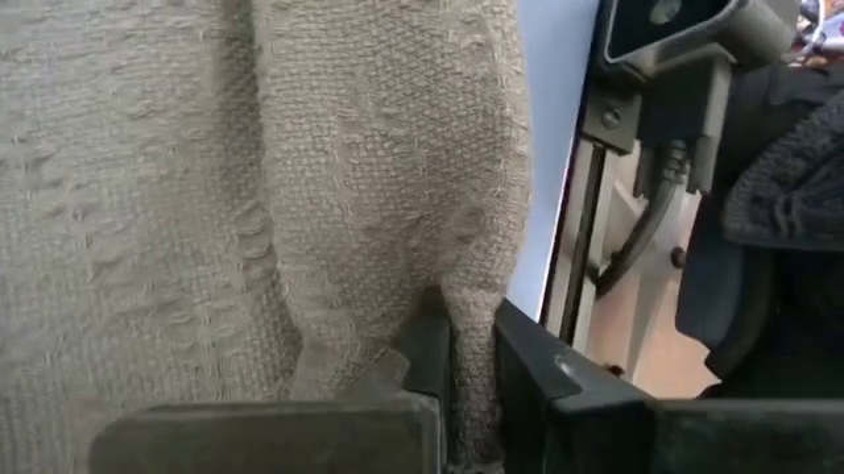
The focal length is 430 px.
jaws-to-towel seen at (464, 296) translation (cm) ... 0.2 left; 1.4 up; 1.6 back
the cloth seen at (472, 345) distance from fingertips (cm) ... 2.5
